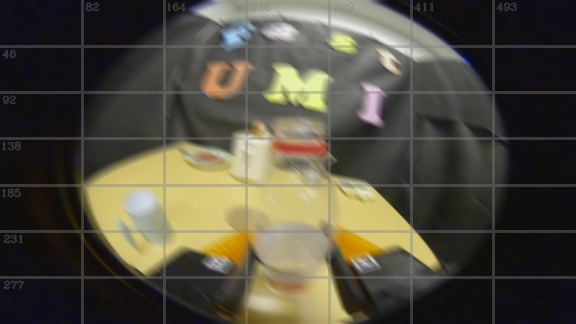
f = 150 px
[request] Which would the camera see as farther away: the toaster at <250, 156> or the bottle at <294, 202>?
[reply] The toaster.
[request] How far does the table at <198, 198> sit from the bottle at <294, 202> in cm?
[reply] 37.6 cm.
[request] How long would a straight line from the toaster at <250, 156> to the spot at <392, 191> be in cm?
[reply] 96.5 cm.
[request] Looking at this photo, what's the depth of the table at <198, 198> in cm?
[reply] 33.7 cm.
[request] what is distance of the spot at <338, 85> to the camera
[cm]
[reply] 71.0 cm.
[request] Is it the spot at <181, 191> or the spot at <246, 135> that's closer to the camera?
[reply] The spot at <181, 191>.
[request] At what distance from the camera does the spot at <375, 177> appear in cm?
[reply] 83.9 cm.
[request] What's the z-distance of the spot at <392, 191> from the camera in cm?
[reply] 86.5 cm.
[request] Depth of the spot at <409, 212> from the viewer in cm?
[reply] 72.1 cm.
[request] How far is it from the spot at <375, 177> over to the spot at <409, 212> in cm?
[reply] 39.5 cm.
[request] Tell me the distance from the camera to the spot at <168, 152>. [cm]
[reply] 56.9 cm.
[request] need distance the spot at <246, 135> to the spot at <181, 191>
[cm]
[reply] 31.7 cm.
